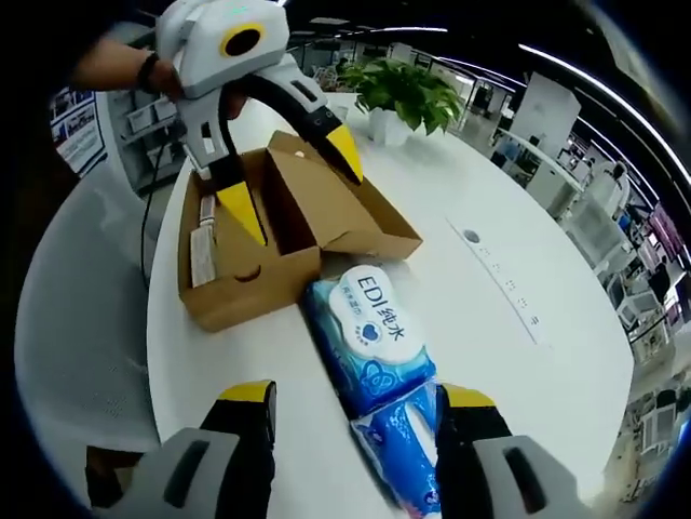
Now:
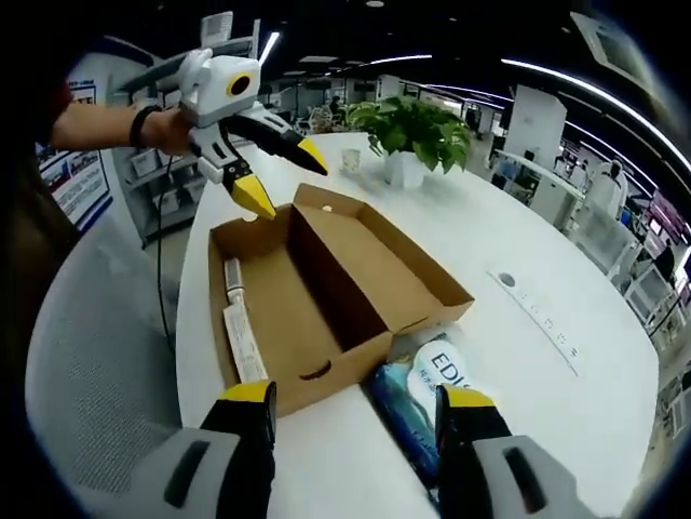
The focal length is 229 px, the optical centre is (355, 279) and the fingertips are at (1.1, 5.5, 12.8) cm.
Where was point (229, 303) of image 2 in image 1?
[198, 227]
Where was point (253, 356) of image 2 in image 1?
[206, 264]
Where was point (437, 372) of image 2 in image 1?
[361, 292]
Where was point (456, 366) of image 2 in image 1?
[382, 289]
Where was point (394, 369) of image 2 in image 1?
[322, 285]
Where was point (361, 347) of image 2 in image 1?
[288, 255]
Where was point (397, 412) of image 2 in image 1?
[322, 327]
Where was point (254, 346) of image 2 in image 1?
[208, 258]
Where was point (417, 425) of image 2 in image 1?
[335, 341]
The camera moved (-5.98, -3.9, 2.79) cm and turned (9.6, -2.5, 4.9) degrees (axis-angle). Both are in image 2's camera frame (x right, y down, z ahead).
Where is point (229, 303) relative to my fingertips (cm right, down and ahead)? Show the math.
Match in image 1: (198, 227)
Lens distortion: too large to triangulate
Depth by eye ≈ 29.5 cm
Right of the camera ≈ -18.3 cm
Down from the camera ≈ 3.5 cm
From the fingertips = (right, down, depth) − fingertips = (-18.3, 3.5, 29.5) − (1.1, 5.5, 12.8) = (-19.4, -2.0, 16.7) cm
Between the fingers? no
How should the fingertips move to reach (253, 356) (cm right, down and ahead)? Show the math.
Match in image 1: (206, 264)
Lens distortion: too large to triangulate
Depth by eye ≈ 19.9 cm
Right of the camera ≈ -10.0 cm
Down from the camera ≈ 7.5 cm
From the fingertips = (right, down, depth) − fingertips = (-10.0, 7.5, 19.9) − (1.1, 5.5, 12.8) = (-11.1, 2.0, 7.1) cm
Between the fingers? no
